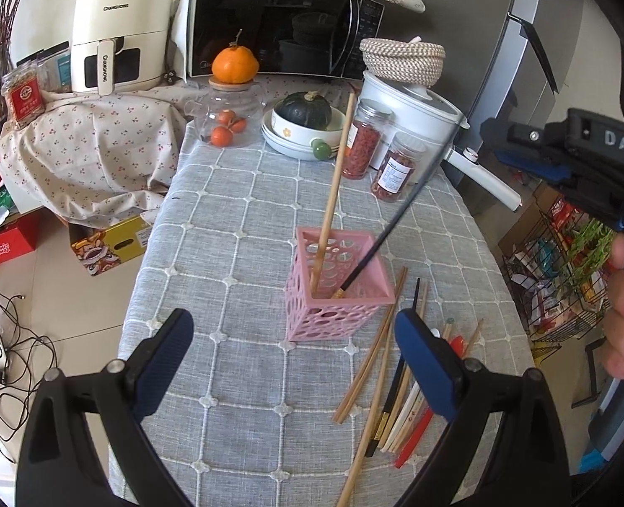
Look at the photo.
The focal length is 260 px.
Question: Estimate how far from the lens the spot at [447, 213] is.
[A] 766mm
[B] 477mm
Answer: [B] 477mm

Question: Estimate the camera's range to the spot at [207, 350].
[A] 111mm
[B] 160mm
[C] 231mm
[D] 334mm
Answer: [C] 231mm

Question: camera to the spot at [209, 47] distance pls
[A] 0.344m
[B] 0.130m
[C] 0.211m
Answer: [A] 0.344m

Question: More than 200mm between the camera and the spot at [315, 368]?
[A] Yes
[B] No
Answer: [A] Yes

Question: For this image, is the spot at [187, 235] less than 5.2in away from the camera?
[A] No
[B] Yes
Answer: [A] No

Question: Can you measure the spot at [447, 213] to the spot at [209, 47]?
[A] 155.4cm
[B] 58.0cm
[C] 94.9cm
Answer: [B] 58.0cm

